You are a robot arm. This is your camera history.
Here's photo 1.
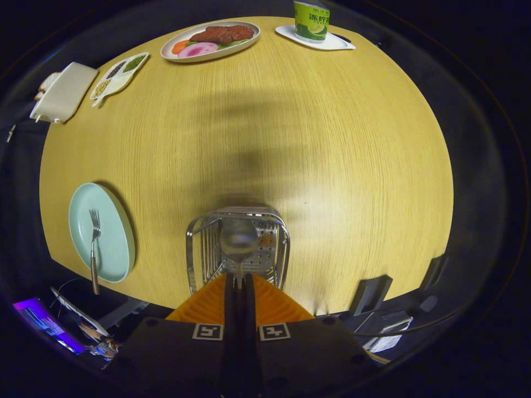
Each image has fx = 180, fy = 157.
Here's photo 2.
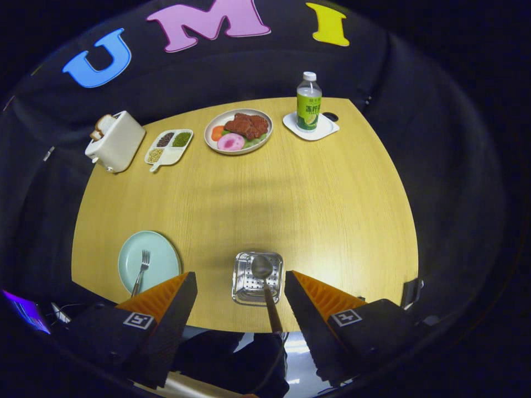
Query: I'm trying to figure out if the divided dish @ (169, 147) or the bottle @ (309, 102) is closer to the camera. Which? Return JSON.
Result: {"answer": "bottle"}
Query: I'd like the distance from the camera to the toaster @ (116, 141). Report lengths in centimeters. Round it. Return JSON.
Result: {"answer_cm": 43}
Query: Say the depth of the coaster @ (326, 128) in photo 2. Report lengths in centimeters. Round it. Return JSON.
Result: {"answer_cm": 49}
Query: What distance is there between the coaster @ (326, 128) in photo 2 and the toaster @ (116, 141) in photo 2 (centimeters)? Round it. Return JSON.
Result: {"answer_cm": 69}
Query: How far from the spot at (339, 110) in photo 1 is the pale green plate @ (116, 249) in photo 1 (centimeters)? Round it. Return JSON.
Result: {"answer_cm": 45}
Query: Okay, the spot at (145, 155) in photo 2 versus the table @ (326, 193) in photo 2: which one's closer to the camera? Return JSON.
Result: {"answer": "table @ (326, 193) in photo 2"}
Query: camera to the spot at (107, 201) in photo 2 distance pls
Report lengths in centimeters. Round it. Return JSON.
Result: {"answer_cm": 47}
